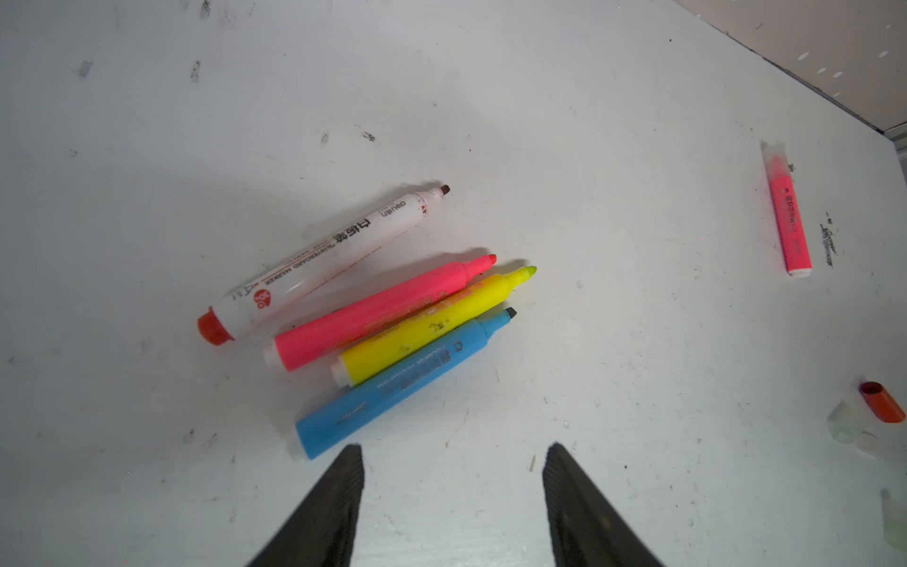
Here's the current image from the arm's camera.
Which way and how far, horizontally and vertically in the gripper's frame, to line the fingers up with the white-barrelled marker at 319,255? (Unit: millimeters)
Move the gripper 57 mm to the left and 31 mm up.
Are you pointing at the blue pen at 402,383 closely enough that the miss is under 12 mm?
No
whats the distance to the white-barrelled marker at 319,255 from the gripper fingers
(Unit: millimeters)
96 mm in a straight line.
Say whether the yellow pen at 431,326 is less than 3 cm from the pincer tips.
No
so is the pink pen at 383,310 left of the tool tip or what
Yes
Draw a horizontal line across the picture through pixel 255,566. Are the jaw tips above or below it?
The jaw tips appear above pixel 255,566 in the picture.
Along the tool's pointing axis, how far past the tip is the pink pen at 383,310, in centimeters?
6.6 cm ahead.
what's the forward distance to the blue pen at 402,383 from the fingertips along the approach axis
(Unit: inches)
About 1.9 in, forward only.
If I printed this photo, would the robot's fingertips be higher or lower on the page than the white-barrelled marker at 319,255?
The robot's fingertips are lower in the photo.
